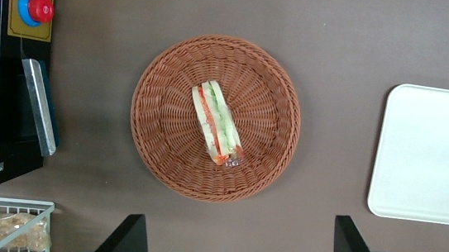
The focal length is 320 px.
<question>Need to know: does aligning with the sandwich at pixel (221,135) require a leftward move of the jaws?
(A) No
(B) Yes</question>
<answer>B</answer>
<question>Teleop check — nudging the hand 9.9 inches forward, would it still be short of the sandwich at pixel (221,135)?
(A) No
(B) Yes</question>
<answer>B</answer>
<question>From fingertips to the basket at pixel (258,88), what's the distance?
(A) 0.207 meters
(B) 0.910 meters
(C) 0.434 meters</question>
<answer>C</answer>
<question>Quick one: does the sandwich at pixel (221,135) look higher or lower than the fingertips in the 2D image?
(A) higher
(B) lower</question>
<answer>A</answer>
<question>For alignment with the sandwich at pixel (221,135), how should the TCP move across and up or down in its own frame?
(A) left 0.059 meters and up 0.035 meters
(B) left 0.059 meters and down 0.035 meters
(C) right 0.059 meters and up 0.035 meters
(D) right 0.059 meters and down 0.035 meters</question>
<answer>B</answer>
